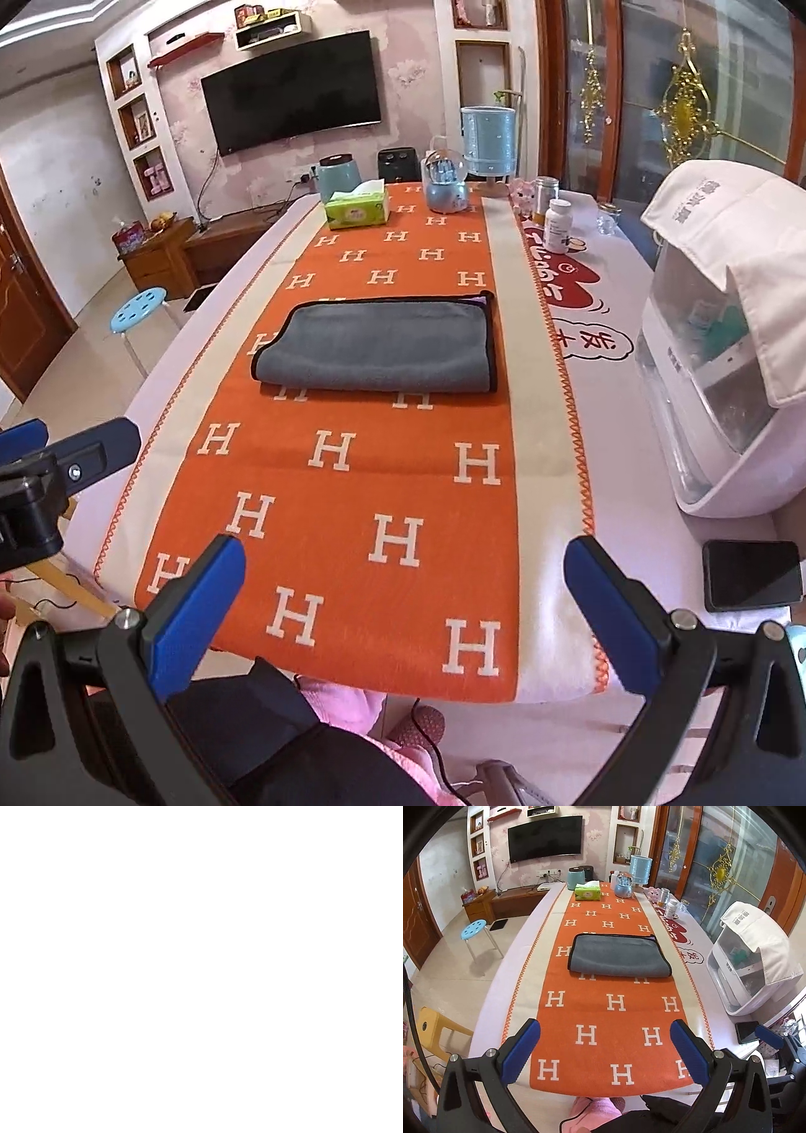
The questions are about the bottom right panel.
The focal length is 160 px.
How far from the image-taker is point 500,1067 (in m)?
0.054

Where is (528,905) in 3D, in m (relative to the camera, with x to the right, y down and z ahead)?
(-1.071, -1.007, 1.877)

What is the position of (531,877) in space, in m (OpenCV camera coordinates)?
(-1.132, -1.550, 1.866)

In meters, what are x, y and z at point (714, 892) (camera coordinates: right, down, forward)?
(0.592, -0.447, 0.571)

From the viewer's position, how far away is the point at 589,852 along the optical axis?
1.679m

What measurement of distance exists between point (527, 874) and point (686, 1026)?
2.676m

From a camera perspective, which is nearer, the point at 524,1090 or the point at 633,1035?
the point at 633,1035

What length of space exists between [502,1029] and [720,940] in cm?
68.4

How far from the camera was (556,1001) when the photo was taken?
36.6cm

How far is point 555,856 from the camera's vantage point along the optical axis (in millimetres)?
1668

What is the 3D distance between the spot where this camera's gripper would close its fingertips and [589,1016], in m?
0.227

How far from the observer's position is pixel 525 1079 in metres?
0.237

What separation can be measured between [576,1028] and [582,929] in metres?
0.381

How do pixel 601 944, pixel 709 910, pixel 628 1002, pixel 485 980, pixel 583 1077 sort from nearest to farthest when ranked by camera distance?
1. pixel 583 1077
2. pixel 628 1002
3. pixel 601 944
4. pixel 709 910
5. pixel 485 980

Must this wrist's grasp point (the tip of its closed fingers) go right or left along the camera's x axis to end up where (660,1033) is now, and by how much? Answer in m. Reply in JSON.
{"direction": "right", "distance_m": 0.133}

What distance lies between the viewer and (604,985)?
408 mm

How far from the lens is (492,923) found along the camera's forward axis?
6.256 ft

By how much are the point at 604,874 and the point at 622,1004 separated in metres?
2.239

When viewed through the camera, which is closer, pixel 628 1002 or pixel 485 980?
pixel 628 1002

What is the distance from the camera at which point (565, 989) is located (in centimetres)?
39.1

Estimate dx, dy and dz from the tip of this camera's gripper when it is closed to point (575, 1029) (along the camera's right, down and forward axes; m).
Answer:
(-0.062, 0.082, 0.195)

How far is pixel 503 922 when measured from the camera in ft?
6.236

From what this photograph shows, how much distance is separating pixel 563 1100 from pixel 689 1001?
92.3cm

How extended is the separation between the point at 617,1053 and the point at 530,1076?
194 millimetres

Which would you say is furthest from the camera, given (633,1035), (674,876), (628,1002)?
(674,876)

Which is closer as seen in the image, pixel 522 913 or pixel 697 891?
pixel 697 891

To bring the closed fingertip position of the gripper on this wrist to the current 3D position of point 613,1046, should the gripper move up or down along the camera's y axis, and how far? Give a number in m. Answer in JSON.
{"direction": "down", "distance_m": 0.115}
